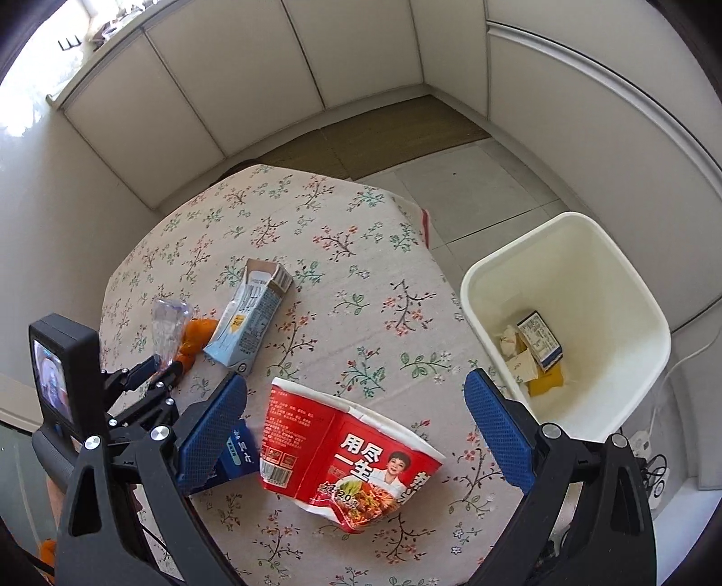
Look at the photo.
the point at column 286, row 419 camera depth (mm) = 189
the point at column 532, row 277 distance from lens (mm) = 311
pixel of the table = column 316, row 225
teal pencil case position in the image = Teal pencil case not visible
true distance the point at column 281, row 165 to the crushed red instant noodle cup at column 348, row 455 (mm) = 932
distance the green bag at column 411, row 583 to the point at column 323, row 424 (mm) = Green bag not found
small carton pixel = column 539, row 341
